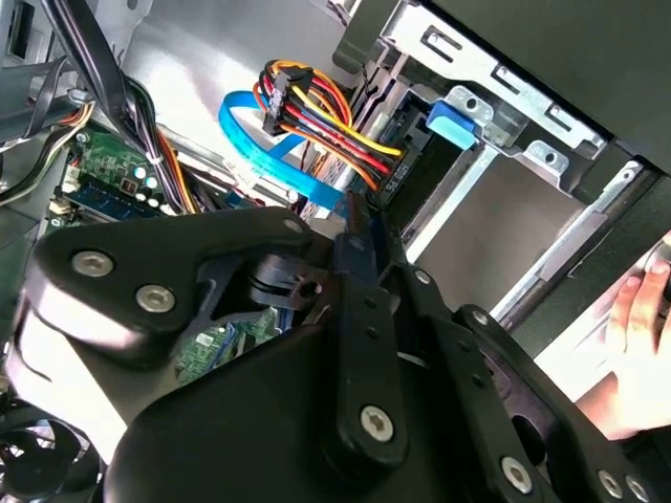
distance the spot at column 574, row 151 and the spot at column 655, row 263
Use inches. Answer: About 10.9in.
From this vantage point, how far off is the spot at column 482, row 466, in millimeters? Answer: About 65mm.
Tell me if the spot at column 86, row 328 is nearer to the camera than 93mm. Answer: Yes.
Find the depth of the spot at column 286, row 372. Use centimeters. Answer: About 7.7cm.
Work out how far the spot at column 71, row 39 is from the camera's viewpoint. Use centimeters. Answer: About 15.7cm.
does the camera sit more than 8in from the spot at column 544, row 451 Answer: No.
